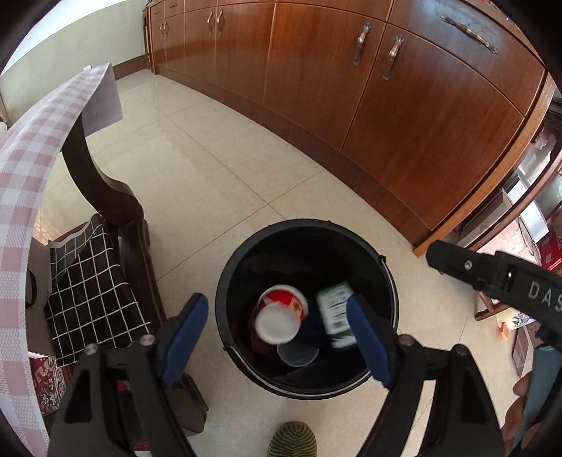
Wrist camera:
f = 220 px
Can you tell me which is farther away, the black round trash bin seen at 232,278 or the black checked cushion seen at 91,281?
black checked cushion
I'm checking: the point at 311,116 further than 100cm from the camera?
no
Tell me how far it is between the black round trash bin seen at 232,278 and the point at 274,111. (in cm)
72.7
